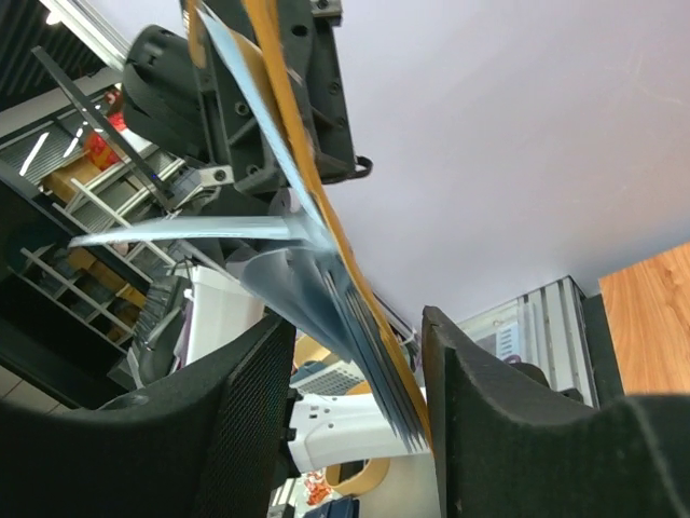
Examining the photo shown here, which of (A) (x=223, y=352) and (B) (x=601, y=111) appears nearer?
(A) (x=223, y=352)

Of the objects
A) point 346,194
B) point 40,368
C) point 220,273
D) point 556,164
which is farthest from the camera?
point 40,368

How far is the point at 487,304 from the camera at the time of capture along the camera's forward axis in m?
0.770

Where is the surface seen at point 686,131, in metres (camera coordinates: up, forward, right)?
(0.154, 0.524, 0.411)

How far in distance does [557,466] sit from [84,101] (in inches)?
25.56

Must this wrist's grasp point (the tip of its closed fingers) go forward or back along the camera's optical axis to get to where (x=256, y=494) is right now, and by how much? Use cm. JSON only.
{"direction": "back", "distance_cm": 5.0}

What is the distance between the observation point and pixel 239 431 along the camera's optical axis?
0.088 meters

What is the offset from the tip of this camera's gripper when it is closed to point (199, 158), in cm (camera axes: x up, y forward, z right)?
(8.7, 17.0, -10.2)

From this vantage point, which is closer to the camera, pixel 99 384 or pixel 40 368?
pixel 40 368

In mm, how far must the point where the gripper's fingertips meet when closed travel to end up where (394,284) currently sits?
653

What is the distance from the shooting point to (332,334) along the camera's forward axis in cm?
12.9

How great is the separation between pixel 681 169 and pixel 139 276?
432.9 centimetres

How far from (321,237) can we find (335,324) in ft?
0.083

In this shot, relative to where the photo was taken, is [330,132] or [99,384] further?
[99,384]

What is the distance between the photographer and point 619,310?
0.580 metres

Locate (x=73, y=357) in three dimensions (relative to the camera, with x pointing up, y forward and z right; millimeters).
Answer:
(-798, 3895, -2185)

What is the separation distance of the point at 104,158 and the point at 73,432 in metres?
4.692

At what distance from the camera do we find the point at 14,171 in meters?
3.833

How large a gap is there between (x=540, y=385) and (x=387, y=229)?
652 millimetres

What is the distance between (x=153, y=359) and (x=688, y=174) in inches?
27.61

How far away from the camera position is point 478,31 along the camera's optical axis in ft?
1.739

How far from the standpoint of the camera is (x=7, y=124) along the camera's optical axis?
3.874 metres

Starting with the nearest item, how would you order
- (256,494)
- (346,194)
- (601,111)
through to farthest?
(256,494), (601,111), (346,194)

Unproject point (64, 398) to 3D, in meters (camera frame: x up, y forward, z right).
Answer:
(-1.069, 3.690, -2.142)

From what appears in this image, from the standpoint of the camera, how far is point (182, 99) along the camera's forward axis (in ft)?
0.985

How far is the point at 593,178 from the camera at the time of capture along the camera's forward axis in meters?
0.593

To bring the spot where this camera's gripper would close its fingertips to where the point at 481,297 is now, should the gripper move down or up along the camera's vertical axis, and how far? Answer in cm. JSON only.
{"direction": "down", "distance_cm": 4.5}
